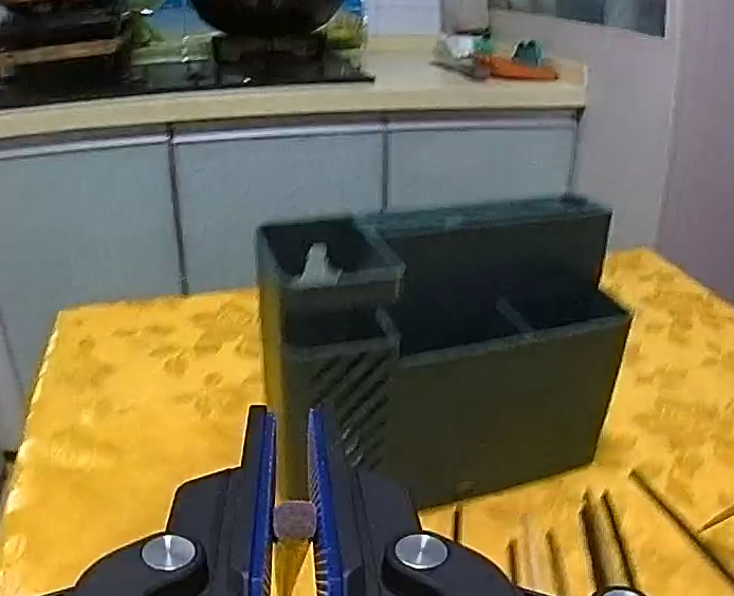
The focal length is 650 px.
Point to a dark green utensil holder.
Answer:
[454,350]

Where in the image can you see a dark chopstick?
[292, 521]

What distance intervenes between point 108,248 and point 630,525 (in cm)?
97.4

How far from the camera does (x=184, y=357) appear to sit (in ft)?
1.707

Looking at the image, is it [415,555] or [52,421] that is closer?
[415,555]

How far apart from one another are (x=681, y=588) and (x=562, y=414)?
132mm

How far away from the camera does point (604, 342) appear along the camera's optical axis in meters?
0.363

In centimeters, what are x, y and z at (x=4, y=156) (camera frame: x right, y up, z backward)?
(-60.6, 23.7, -96.0)

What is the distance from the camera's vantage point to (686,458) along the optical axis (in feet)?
1.374

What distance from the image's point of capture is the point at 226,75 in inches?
45.28

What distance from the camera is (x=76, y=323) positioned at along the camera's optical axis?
560 millimetres

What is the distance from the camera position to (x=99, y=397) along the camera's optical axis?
46.4cm

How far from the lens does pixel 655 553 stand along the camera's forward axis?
345 millimetres

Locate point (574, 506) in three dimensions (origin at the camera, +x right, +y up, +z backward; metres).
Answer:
(0.133, -0.131, -0.384)

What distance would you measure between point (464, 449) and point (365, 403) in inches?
3.07

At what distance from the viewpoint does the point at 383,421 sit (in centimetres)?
33.5

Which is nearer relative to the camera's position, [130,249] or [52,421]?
[52,421]

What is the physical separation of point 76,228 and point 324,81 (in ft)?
1.673

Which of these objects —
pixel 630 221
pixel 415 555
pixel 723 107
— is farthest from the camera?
pixel 630 221

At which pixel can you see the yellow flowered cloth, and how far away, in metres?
(158, 403), 0.465 metres
